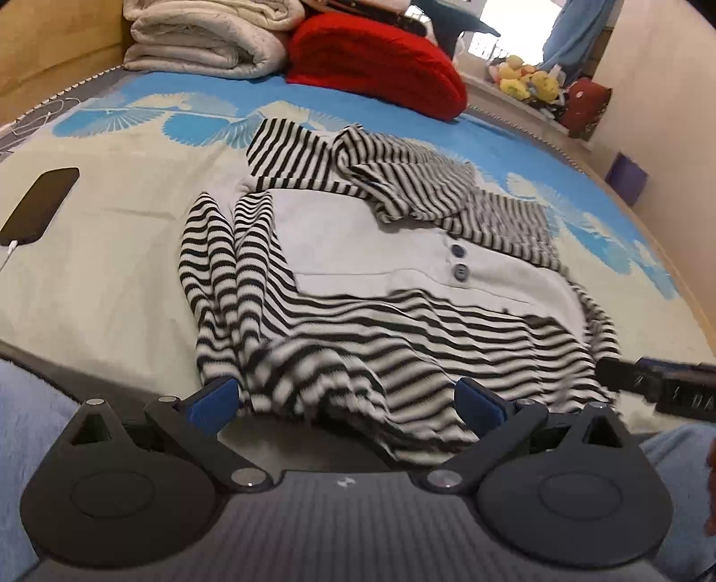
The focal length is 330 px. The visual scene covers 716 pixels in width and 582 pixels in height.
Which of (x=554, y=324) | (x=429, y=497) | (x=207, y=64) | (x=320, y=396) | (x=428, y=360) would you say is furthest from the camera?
(x=207, y=64)

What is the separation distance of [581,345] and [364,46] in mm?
924

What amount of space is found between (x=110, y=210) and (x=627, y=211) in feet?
5.58

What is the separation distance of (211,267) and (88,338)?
134 millimetres

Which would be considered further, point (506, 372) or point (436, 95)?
point (436, 95)

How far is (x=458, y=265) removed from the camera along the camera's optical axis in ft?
1.23

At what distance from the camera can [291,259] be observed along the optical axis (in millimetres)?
329

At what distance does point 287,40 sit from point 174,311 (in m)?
0.98

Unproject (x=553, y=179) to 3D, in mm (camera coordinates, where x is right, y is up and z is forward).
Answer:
(704, 418, 928)

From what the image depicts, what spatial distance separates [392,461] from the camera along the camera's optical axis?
7.96 inches

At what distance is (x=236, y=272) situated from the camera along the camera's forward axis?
0.24m

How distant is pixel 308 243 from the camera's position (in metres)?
0.36

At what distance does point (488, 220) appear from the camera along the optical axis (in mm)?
483

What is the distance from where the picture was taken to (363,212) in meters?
0.41

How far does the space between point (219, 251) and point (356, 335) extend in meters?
0.14

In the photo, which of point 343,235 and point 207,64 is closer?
point 343,235

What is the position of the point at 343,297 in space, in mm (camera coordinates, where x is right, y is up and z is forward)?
(-5, 4, 315)

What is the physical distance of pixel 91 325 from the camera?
233 mm

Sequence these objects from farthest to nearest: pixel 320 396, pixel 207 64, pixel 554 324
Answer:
pixel 207 64 → pixel 554 324 → pixel 320 396

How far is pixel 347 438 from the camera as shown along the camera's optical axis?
0.22m

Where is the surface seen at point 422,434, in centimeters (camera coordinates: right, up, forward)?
(4.8, -8.7, 20.0)

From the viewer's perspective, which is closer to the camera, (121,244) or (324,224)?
(121,244)

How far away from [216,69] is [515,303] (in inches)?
39.28
